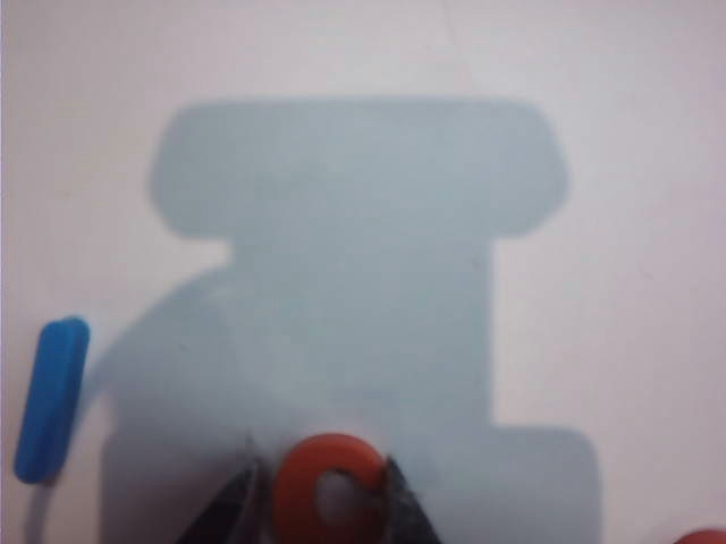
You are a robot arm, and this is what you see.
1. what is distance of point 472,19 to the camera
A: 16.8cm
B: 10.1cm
B: 10.1cm
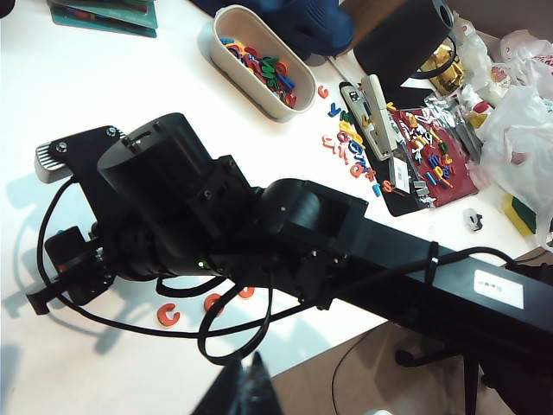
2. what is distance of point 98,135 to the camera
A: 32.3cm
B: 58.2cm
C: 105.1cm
A: 32.3cm
